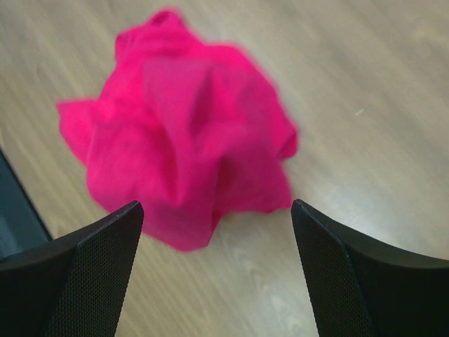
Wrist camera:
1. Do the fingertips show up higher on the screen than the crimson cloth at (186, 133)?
No.
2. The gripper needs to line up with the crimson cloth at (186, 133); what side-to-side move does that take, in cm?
1.7 cm left.
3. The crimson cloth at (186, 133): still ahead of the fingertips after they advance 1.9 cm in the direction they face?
Yes.
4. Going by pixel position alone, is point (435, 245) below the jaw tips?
Yes.
